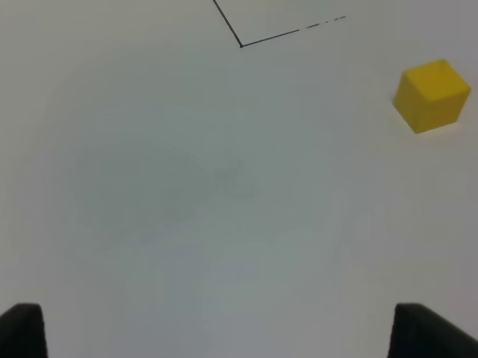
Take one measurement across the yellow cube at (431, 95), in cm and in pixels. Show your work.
Actual size: about 5.3 cm
Endpoints: (422, 65), (441, 126)
Size in pixels = sqrt((441 - 422)^2 + (126 - 65)^2) = 64 px
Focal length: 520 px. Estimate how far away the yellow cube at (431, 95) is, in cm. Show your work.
Depth = focal length * actual size / size in pixels = 520 * 5.3 / 64 = 43.1 cm
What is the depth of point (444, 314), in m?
0.339
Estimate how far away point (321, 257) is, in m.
0.367
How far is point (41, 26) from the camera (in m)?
0.532
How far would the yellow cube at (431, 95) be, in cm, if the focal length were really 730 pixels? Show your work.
Depth = focal length * actual size / size in pixels = 730 * 5.3 / 64 = 60.5 cm
